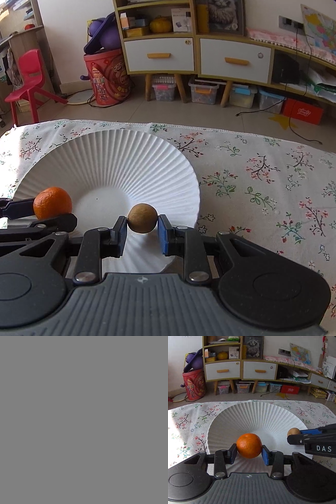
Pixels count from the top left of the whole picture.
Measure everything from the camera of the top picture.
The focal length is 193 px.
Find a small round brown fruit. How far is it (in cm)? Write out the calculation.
Location: (143, 217)
Endpoints: (136, 232), (149, 205)
Span in pixels = √((149 − 136)² + (232 − 205)²) = 30 px
True span ≈ 2.3 cm
Distance from the camera = focal length × true span ÷ span in pixels = 193 × 2.3 ÷ 30 = 14.8 cm
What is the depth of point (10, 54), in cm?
99.4
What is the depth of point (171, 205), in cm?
18.5
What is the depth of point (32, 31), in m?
1.057
